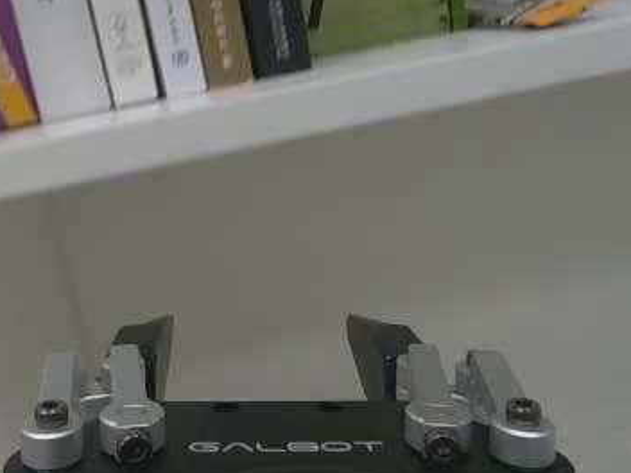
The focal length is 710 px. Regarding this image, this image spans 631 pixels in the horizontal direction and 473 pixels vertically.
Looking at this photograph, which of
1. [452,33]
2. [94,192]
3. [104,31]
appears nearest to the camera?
[104,31]

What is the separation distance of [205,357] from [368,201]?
166 millimetres

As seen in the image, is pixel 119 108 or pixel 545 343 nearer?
pixel 119 108

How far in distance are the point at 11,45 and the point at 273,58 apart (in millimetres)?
110

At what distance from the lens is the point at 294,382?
0.545 meters

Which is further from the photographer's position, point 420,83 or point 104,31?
point 104,31

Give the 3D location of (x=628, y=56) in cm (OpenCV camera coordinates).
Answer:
(11.3, -6.6, 26.7)

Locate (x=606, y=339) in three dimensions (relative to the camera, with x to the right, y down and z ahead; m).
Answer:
(0.224, 0.078, 0.589)

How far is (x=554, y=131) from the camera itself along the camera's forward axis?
531 mm

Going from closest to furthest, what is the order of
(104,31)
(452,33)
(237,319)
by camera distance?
(104,31) → (452,33) → (237,319)

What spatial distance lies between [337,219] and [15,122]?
275mm

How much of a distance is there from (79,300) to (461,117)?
30.2cm

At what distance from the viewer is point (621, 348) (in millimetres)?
593

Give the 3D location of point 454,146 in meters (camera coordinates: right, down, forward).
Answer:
(0.098, -0.066, 0.519)

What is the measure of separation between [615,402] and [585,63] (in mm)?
416

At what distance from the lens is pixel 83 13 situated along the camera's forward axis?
275mm

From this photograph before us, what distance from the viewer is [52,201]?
0.469 m

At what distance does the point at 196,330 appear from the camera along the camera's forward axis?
0.518 m

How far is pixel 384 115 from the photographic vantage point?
254 mm

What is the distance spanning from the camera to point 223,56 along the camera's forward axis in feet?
0.942

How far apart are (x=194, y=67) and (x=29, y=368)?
0.591 ft

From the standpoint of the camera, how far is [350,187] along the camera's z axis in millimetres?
512

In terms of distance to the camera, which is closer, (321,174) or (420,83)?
(420,83)
